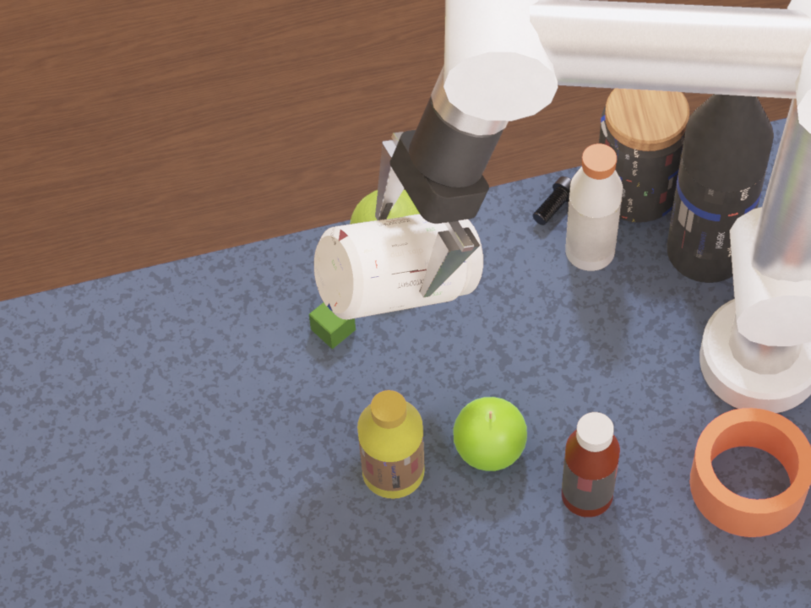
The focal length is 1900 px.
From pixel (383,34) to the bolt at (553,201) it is 3.8 feet.
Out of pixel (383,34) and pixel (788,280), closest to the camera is pixel (788,280).
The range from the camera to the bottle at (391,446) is 5.3 feet.
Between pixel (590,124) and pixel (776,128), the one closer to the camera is pixel (776,128).
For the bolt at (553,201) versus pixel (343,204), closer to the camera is the bolt at (553,201).
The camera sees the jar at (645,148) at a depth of 5.7 feet.
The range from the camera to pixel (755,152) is 5.3 feet.
